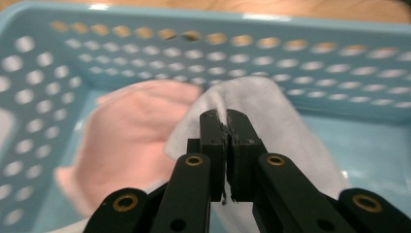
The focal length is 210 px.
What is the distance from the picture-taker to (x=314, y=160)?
0.14 meters

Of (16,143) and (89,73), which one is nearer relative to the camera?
(16,143)

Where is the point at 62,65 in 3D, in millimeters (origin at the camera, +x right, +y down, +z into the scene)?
(-111, -40, 163)

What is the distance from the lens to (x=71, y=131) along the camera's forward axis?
17.8 cm

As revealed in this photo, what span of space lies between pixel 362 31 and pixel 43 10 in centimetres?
18.1

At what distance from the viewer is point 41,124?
153 millimetres

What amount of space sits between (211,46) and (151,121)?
67 mm

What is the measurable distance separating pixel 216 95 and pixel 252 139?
4.8 centimetres

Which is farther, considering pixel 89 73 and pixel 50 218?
pixel 89 73

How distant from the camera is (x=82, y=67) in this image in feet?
0.58

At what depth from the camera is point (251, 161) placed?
0.08 m

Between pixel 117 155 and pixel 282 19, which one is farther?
pixel 117 155

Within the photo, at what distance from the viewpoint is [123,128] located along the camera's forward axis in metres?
0.15

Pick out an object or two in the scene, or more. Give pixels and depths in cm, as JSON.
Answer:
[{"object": "basket", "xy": [145, 53], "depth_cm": 14.9}, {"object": "pink cloth", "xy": [131, 141], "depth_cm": 15.5}]

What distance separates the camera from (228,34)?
11.9 centimetres

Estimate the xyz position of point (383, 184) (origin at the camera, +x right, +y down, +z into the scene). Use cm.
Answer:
(12.7, 4.8, 14.8)

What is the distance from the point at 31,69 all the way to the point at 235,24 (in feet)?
0.45

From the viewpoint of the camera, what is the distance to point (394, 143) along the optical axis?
0.517ft
